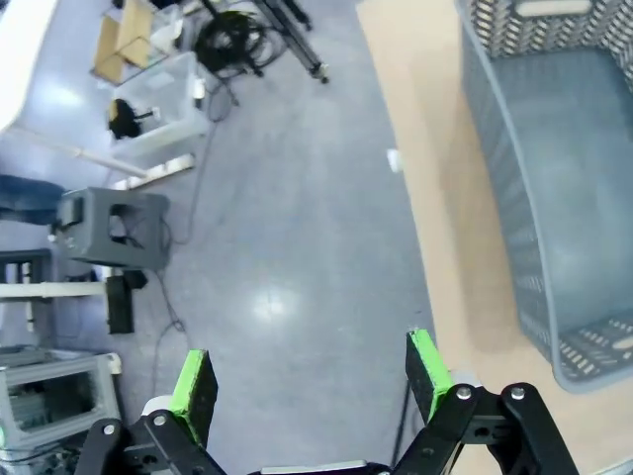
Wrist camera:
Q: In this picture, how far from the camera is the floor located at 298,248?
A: Approx. 129.7 cm.
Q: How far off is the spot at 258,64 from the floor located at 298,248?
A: Approx. 83.0 cm.
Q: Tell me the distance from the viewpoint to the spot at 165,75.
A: Approx. 149.6 cm.
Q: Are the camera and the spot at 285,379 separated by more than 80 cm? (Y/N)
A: Y.
